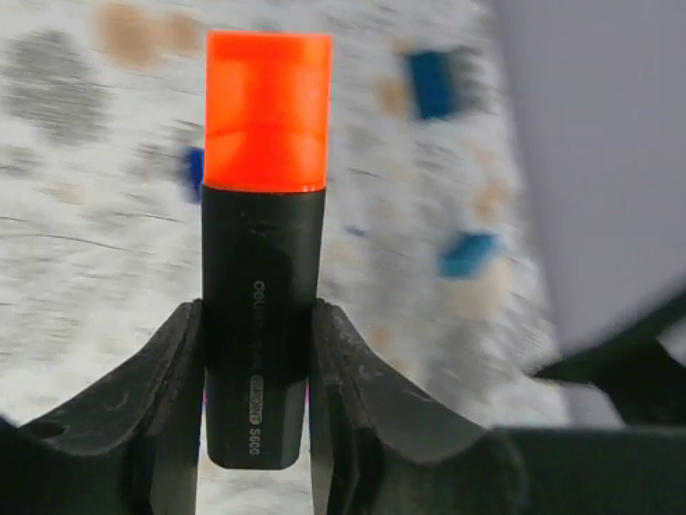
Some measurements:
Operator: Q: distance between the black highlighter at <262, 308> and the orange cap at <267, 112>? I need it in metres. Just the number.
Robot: 0.042
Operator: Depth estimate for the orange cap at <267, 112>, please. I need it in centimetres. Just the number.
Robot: 11.9
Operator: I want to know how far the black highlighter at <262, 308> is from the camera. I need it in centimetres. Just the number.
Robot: 13.2
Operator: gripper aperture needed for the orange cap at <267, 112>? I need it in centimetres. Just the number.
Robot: 2.5
